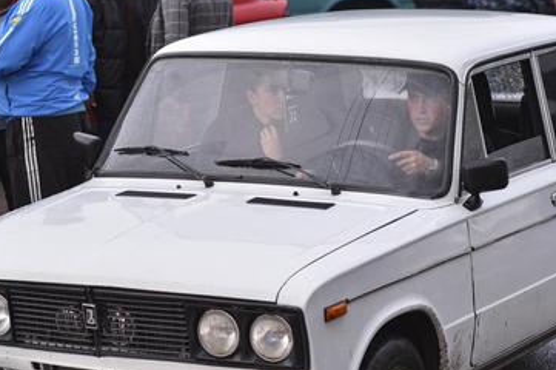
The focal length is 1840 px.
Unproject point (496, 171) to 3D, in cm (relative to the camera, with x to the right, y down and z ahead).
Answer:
(75, -5, 634)

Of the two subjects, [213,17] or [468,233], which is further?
[213,17]

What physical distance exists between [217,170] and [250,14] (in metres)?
7.05

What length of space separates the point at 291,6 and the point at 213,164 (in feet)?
34.3

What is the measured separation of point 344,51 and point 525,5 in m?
6.15

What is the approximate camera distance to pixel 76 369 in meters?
5.95

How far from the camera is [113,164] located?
23.3 feet

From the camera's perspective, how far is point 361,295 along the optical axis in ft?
18.9

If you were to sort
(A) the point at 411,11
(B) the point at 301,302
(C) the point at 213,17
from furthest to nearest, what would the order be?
1. (C) the point at 213,17
2. (A) the point at 411,11
3. (B) the point at 301,302

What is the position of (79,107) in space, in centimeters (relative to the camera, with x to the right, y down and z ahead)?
(-94, -37, 873)

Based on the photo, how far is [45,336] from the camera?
600 cm

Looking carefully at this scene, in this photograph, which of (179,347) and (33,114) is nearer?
(179,347)

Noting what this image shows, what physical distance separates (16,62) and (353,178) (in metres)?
2.41

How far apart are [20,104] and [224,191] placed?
2.17m

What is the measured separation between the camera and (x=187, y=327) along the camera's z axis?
226 inches

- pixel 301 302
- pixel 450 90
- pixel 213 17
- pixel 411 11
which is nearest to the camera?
pixel 301 302

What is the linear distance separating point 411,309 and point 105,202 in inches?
51.5

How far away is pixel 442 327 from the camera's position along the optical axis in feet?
20.4

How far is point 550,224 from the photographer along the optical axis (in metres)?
6.97

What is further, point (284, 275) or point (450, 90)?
point (450, 90)

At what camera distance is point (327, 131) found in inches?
263

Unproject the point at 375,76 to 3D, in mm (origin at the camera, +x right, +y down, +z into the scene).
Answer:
(359, -402, 6798)

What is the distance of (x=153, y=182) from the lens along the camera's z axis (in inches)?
271
